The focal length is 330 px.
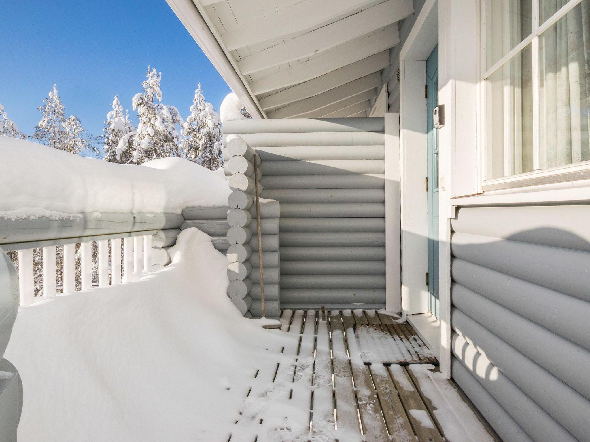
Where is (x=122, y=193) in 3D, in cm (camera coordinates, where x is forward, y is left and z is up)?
(263, 135, 22)

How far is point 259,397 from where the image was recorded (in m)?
2.14

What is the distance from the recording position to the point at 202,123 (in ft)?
51.5

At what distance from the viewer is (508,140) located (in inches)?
73.6

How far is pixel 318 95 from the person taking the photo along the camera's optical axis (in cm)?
554

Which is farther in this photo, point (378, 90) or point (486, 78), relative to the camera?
point (378, 90)

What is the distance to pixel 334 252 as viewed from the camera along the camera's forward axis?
4086 mm

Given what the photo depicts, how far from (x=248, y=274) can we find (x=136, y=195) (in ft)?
4.67

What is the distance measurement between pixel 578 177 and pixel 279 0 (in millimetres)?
2710

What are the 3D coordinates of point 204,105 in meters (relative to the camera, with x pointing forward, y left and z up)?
(15.84, 4.30, 5.49)

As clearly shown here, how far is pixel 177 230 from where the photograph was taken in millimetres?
3715

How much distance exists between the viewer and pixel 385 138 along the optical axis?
159 inches

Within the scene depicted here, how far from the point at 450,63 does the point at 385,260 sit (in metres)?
2.42

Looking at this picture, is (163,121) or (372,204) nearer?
(372,204)

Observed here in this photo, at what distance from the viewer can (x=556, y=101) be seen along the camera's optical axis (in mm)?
1443

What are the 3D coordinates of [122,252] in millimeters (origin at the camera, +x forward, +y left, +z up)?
(8430, 4351, -795)

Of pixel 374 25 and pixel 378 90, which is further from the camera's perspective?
pixel 378 90

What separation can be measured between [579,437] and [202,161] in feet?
52.3

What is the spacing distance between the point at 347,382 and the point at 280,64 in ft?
11.4

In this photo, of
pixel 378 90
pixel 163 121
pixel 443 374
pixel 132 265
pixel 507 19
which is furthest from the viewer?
pixel 163 121

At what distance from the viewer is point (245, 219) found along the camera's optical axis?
337 cm

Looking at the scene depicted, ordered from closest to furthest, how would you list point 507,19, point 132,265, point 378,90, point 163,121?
point 507,19 → point 132,265 → point 378,90 → point 163,121

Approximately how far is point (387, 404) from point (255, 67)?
11.1ft
